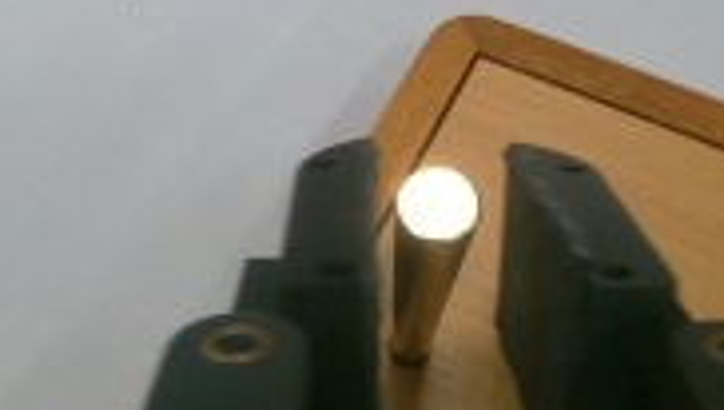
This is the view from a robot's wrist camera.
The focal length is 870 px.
Is point (157, 45) more than 0.4 m from where the picture was taken? Write 1 for yes and 0 for no.
0
Tell me whether point (403, 105) is closer to the camera than the short brass peg at (427, 260). Write 1 for yes and 0 for no.
0
Could you estimate how far point (220, 57) is from the camera?
about 0.170 m
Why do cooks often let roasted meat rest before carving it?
Resting helps the meat hold on to its juices, so less runs out when it is cut.
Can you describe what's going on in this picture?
Two dark gripper fingers are positioned on either side of a shiny, metallic-looking peg. The peg stands on a wooden board or tray with a rounded corner and a raised border. The board rests on a plain, pale surface.
point (527, 224) further than 0.17 m from cam
Write 1 for yes and 0 for no.
0
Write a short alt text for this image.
A dark two-fingered gripper straddles a shiny upright peg on a wooden board.
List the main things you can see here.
Gripper fingers, a shiny peg, a wooden board, a pale surface
